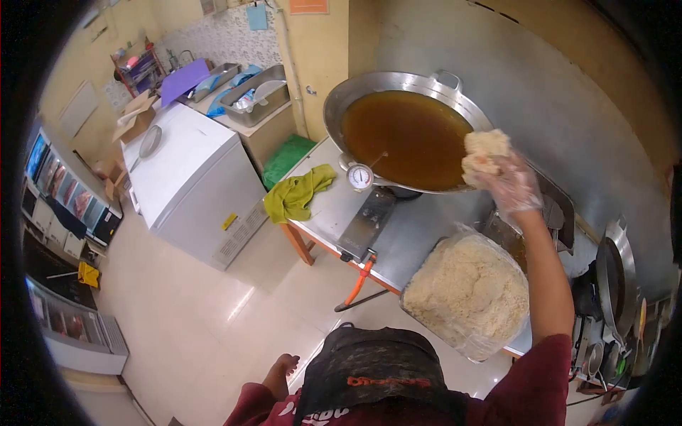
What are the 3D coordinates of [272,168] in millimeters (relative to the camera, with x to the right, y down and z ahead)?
(-462, -244, 1113)

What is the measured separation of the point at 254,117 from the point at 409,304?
3.705 feet

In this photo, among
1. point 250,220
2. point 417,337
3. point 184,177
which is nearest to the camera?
point 417,337

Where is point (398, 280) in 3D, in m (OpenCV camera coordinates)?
(0.132, 0.216, 0.669)

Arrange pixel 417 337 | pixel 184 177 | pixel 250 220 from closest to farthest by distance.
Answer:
pixel 417 337 < pixel 184 177 < pixel 250 220

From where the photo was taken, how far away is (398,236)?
723 mm

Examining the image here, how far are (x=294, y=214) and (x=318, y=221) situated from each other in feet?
0.29

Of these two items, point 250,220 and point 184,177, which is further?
point 250,220

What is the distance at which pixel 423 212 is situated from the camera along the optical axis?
2.521ft

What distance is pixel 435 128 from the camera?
0.75 m

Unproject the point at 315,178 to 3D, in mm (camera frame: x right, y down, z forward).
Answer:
(-150, -124, 765)

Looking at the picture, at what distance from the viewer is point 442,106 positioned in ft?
2.33

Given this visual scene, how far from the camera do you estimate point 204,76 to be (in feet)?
3.98

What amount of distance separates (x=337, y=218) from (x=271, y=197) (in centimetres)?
24.7

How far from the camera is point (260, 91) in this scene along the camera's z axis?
1.12 m

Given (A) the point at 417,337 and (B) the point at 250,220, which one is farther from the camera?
(B) the point at 250,220

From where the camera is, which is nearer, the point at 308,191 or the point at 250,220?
the point at 308,191

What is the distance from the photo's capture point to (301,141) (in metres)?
1.45

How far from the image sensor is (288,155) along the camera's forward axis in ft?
4.10

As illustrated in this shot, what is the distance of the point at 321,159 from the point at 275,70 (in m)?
0.88

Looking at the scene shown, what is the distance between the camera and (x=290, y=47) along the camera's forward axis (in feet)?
2.64

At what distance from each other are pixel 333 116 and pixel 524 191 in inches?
20.95

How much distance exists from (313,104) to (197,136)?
69.5cm
